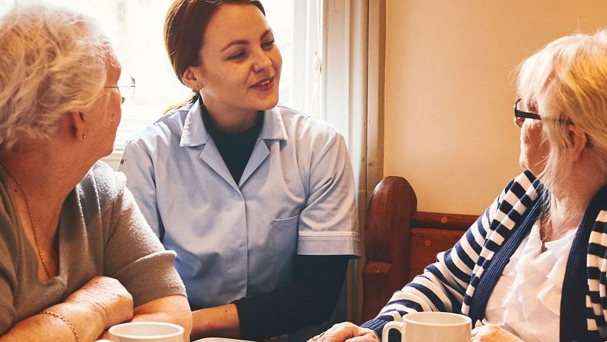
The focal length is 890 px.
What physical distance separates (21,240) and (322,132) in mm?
1071

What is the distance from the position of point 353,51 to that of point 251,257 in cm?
63

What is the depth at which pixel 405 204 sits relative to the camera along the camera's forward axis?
233cm

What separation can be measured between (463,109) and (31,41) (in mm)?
1256

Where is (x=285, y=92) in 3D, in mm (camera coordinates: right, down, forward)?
(-53, -238, 2710)

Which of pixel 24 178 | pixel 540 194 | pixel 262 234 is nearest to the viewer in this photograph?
pixel 24 178

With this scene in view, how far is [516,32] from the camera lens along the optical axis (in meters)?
2.26

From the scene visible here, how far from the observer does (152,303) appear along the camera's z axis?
4.92ft

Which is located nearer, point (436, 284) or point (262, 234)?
point (436, 284)

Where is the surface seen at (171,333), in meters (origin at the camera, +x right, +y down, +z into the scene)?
(-0.16, 0.20, 1.15)

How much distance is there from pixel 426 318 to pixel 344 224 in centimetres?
97

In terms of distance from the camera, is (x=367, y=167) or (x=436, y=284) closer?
(x=436, y=284)

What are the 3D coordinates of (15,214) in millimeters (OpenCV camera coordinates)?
(-416, 62, 1331)

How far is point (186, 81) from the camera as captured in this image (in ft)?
7.58

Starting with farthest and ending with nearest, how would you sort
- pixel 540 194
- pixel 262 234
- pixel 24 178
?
1. pixel 262 234
2. pixel 540 194
3. pixel 24 178

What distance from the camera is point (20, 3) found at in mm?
1428

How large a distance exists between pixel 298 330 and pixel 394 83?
72cm

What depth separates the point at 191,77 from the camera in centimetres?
230

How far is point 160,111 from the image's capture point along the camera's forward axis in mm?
2917

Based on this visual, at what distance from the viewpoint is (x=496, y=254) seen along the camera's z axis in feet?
5.63

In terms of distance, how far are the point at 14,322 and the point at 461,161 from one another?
4.50ft

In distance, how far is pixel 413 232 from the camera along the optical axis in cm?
235

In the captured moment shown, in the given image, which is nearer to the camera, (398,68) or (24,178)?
(24,178)
